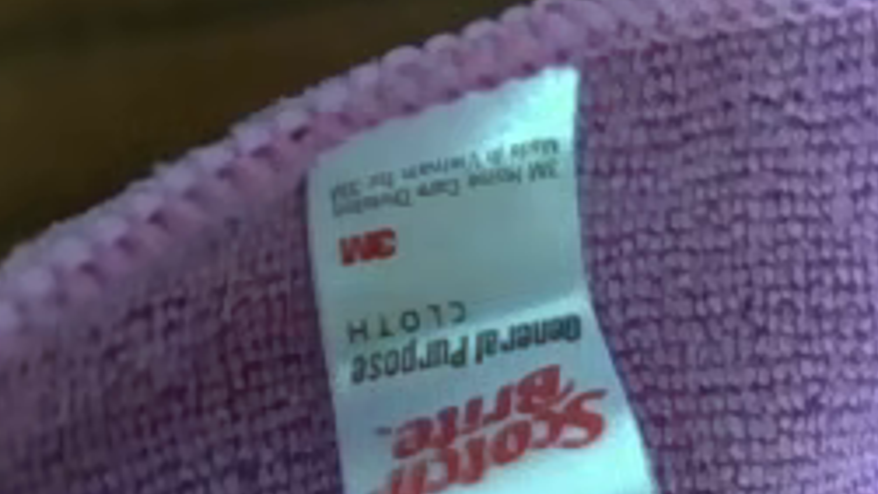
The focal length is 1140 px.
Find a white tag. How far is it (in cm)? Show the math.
Position in the image: (491, 439)
Endpoints: (327, 360), (591, 309)
Size in pixels = √((591 - 327)² + (360 - 309)²) = 269 px
Physical size ≈ 2.3 cm
Depth = focal length · physical size / size in pixels = 1140 · 2.3 / 269 = 9.7 cm
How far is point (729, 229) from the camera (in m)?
0.097
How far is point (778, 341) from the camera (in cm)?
9.9
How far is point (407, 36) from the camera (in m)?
0.089
